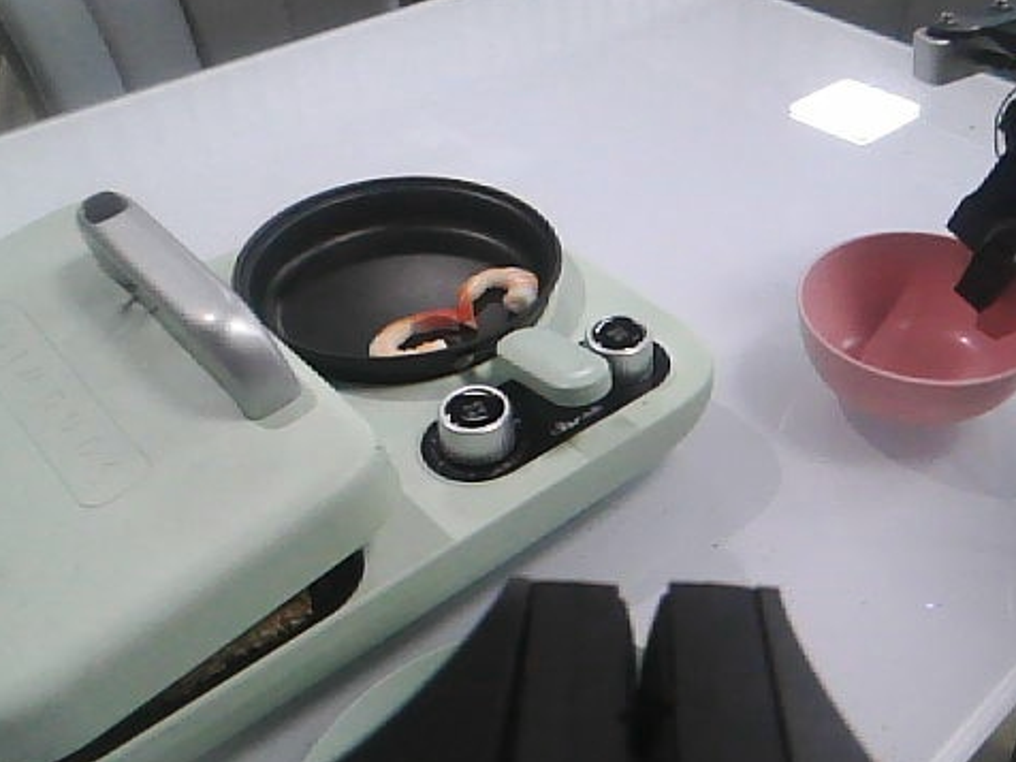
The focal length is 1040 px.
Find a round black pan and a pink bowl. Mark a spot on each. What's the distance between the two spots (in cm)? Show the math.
Round black pan: at (374, 252), depth ~ 59.6 cm
Pink bowl: at (895, 340), depth ~ 61.1 cm
Gap across the image ~ 30.4 cm
Depth gap = 61.1 - 59.6 = 1.5 cm
Total distance = sqrt(gap across the image**2 + depth gap**2) = sqrt(30.4**2 + 1.5**2) = 30.4 cm
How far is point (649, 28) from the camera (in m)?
0.976
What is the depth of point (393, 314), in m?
0.553
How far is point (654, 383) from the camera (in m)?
0.506
